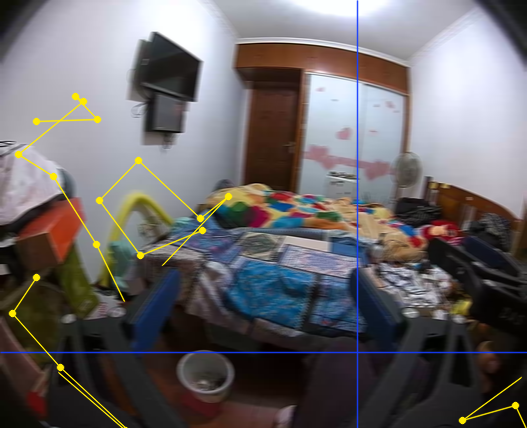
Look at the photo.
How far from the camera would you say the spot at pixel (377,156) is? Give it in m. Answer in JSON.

{"estimate_m": 2.3}

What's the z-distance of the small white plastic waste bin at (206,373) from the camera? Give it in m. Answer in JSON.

{"estimate_m": 0.6}

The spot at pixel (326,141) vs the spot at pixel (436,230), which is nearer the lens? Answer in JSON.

{"estimate": "spot at pixel (436,230)"}

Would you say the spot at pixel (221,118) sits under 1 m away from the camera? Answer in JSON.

{"estimate": false}

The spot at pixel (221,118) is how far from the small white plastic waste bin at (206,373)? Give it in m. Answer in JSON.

{"estimate_m": 2.6}

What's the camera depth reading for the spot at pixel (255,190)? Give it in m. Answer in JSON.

{"estimate_m": 1.5}

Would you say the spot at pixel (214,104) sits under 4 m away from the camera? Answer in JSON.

{"estimate": true}

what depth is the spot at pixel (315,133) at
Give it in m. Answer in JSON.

{"estimate_m": 2.4}

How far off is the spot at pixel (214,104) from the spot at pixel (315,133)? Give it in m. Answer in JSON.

{"estimate_m": 1.3}

